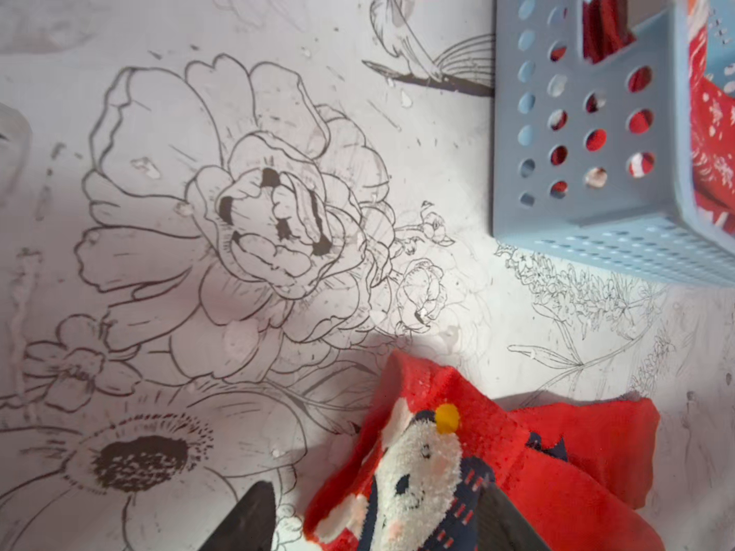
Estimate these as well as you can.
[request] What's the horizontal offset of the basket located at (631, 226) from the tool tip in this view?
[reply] 0.10 m right.
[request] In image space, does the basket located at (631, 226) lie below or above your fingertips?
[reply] Above.
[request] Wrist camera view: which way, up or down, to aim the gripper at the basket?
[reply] Up.
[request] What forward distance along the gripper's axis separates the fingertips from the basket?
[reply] Approximately 0.07 m.
